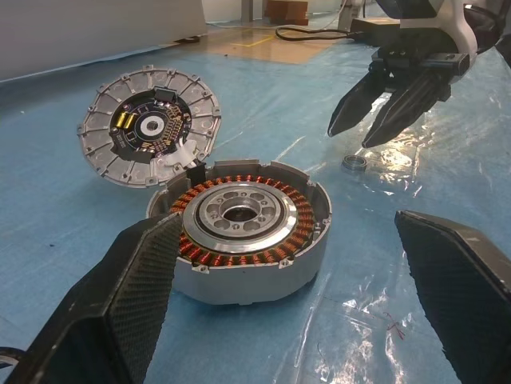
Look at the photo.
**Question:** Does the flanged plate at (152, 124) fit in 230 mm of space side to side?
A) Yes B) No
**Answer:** A

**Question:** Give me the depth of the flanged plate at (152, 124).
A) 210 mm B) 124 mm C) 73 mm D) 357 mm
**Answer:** A

